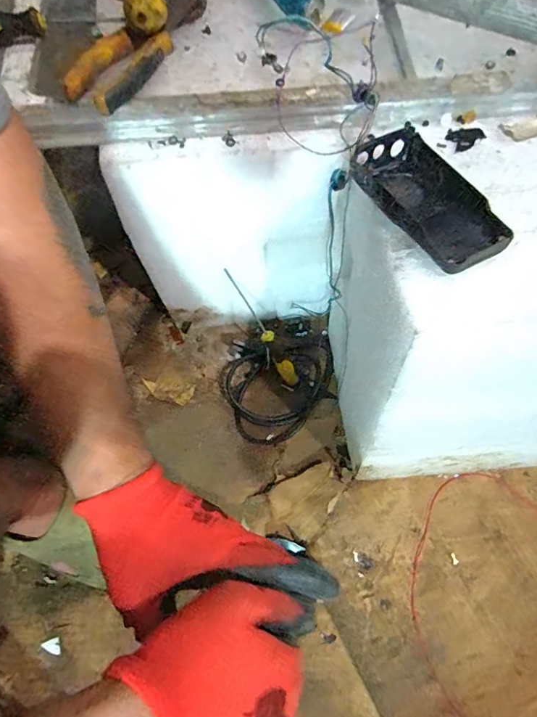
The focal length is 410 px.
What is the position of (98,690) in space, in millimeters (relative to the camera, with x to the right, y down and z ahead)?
(-81, 159, 192)

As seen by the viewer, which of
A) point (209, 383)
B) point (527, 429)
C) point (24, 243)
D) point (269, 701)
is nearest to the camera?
point (269, 701)

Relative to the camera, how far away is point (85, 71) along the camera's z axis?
0.358 metres

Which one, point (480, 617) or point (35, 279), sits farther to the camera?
point (480, 617)

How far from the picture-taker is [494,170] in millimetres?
330

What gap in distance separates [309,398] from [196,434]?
0.516 feet

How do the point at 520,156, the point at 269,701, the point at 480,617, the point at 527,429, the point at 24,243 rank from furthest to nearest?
1. the point at 480,617
2. the point at 527,429
3. the point at 520,156
4. the point at 24,243
5. the point at 269,701

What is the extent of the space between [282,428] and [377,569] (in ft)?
0.658

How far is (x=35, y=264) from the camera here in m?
0.252

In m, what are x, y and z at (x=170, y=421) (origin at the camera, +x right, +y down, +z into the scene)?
(-0.128, 0.085, 0.546)

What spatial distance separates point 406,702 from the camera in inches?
16.04

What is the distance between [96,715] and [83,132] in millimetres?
408

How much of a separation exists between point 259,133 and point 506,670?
0.585 metres

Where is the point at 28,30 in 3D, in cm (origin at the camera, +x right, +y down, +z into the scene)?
(-20.6, -28.1, 37.8)

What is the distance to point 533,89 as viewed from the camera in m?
0.370

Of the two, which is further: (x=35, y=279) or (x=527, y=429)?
(x=527, y=429)

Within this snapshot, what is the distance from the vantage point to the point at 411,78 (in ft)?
1.209

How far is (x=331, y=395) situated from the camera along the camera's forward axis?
0.556 metres

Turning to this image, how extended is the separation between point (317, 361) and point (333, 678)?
1.217 feet

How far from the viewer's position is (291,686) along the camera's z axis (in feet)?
0.724

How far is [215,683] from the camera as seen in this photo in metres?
0.197

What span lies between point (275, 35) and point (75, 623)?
638 millimetres
